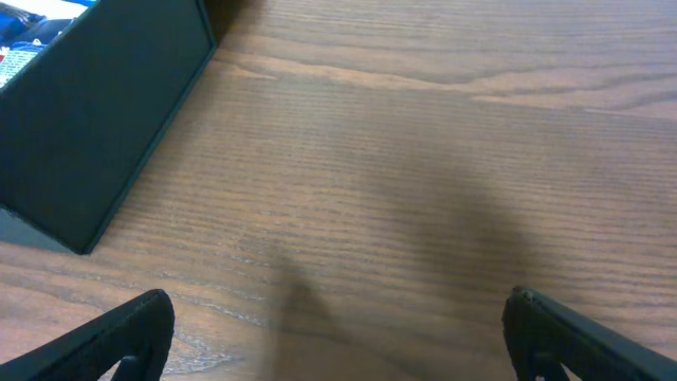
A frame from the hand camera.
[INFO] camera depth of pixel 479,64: 25.6 cm
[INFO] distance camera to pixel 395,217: 18.4 cm
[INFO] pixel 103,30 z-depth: 15.8 cm
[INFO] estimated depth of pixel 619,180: 19.8 cm
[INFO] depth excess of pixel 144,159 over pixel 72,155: 4.7 cm
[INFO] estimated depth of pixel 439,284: 16.4 cm
